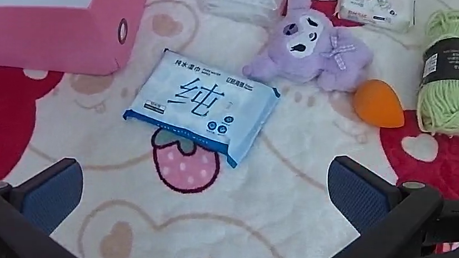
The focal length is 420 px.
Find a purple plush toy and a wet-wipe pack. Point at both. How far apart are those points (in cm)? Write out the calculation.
Purple plush toy: at (306, 49), depth ≈ 38.0 cm
Wet-wipe pack: at (210, 107), depth ≈ 37.0 cm
Difference across the image ≈ 10.4 cm
Depth difference = 38.0 - 37.0 = 1.0 cm
Straight-line distance = √(difference across the image² + depth difference²) = √(10.4² + 1.0²) = 10.4 cm
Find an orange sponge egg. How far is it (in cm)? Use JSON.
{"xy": [377, 104], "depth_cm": 35.3}
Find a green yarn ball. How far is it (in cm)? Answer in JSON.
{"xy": [451, 107], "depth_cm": 31.0}
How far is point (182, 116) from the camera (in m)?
0.367
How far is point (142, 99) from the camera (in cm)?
38.8
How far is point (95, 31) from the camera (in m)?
0.355
